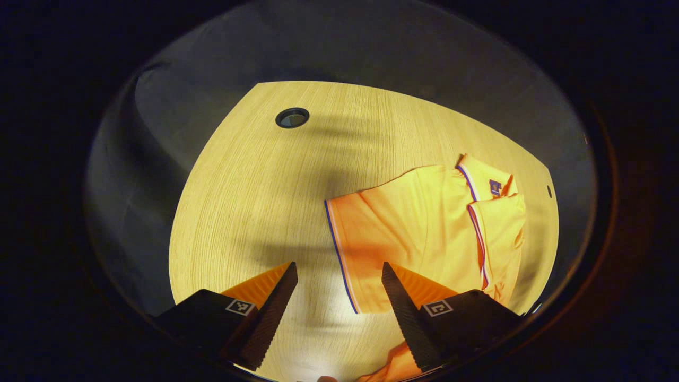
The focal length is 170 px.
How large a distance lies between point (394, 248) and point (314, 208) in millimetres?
108

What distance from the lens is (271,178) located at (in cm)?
20.9

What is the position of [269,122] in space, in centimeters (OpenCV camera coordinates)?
(-12.1, -14.0, 24.8)

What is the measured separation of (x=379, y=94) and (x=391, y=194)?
0.843 feet

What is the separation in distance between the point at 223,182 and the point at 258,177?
0.058 m

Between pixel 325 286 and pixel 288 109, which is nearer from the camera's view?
pixel 325 286

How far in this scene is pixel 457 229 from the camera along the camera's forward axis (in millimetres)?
192

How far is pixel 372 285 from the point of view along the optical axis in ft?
0.536

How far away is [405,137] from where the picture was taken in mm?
251

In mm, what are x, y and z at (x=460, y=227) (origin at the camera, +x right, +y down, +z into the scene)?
(170, 52, 193)

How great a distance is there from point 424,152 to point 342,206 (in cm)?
16.6

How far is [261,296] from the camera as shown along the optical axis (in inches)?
3.26

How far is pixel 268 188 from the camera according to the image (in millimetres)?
203

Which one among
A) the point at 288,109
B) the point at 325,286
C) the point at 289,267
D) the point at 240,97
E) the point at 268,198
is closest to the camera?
the point at 289,267

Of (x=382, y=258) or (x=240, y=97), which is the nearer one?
(x=382, y=258)

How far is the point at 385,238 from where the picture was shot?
7.31 inches

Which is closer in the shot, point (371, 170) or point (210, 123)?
point (371, 170)

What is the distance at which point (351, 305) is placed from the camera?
0.153 metres

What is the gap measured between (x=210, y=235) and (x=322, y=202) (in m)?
0.164

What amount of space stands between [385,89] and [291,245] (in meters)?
0.389

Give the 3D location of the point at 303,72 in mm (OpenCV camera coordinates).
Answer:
(-83, -308, 278)

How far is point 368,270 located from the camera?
0.558ft

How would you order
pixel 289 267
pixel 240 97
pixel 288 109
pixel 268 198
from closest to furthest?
pixel 289 267
pixel 268 198
pixel 288 109
pixel 240 97
